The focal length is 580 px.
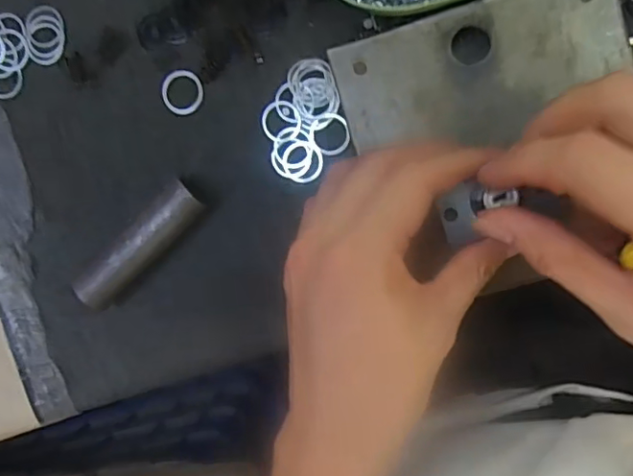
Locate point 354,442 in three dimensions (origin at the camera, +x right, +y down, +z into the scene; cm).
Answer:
(1.6, 8.5, 24.2)

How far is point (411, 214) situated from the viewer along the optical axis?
0.782 feet

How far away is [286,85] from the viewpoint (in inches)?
13.35

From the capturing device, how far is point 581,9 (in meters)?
0.295

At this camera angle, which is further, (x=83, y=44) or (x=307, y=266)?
(x=83, y=44)

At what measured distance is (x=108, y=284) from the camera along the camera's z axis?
34.4cm

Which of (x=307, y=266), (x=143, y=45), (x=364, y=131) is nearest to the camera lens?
(x=307, y=266)

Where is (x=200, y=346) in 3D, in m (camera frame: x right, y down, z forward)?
(-0.073, 0.068, 0.366)

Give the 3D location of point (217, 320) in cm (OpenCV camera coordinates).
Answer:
(-6.2, 5.1, 36.3)

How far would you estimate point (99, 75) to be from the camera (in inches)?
13.98

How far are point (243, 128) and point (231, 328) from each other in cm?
12.3

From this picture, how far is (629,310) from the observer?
0.713 ft

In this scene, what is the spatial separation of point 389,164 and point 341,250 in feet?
0.165

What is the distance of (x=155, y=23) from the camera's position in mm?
350

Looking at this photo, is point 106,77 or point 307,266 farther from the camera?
point 106,77

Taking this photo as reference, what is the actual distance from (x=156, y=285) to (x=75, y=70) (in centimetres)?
14.1

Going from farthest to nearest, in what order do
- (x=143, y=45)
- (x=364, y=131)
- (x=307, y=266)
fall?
(x=143, y=45) → (x=364, y=131) → (x=307, y=266)

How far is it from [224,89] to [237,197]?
6.4cm

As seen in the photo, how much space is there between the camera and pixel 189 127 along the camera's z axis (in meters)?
0.350

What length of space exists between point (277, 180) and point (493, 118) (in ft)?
0.410

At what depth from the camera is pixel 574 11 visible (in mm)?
296

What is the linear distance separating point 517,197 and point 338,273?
0.282ft
